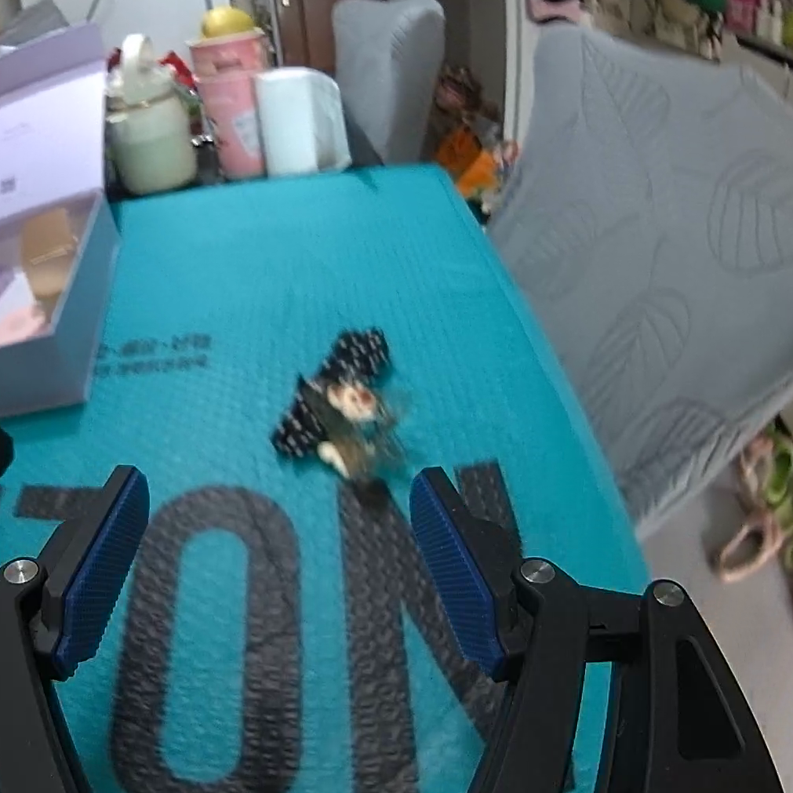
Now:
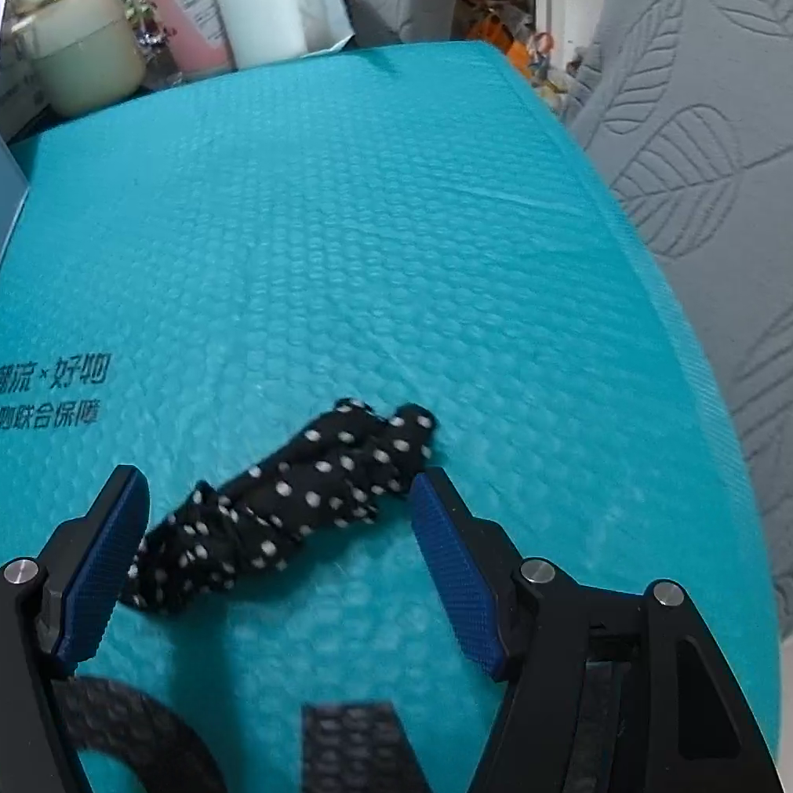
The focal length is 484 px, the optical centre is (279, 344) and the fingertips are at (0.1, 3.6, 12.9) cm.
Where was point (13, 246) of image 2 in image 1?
[118, 275]
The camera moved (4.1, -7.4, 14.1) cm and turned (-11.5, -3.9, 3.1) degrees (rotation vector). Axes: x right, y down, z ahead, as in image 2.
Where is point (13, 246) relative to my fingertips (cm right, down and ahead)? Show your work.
Same point in image 1: (118, 275)
Lens distortion: too large to triangulate
Depth: about 25.8 cm
Right of the camera: about -16.1 cm
Down from the camera: about -5.9 cm
From the fingertips = (right, down, depth) - fingertips = (-16.1, -5.9, 25.8) - (0.1, 3.6, 12.9) = (-16.2, -9.5, 12.9) cm
Would closing now pinch that exact spot? no
